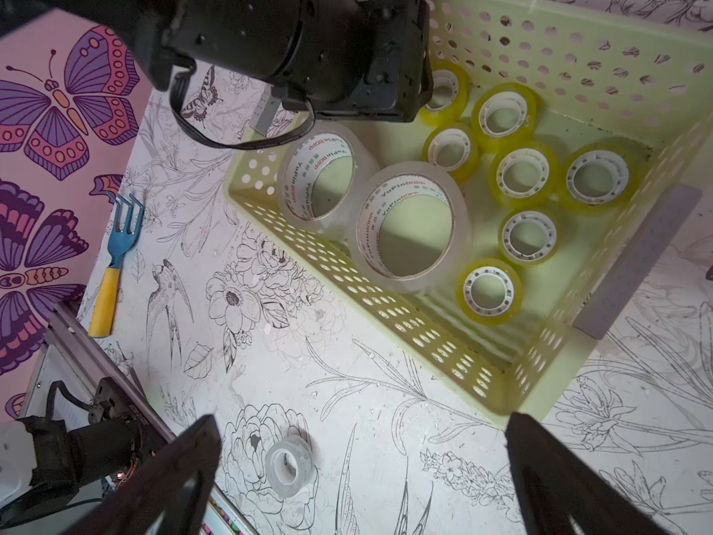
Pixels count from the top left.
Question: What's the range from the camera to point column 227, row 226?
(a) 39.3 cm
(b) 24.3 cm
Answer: a

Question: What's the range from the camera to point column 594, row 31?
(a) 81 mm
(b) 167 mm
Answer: b

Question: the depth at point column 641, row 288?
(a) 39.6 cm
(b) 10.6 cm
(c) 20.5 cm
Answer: c

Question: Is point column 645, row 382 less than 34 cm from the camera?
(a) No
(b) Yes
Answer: b

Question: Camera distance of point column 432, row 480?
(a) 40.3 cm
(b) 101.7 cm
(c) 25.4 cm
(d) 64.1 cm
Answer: c

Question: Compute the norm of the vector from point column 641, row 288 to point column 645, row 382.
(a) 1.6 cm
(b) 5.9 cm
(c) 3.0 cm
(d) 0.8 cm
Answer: b

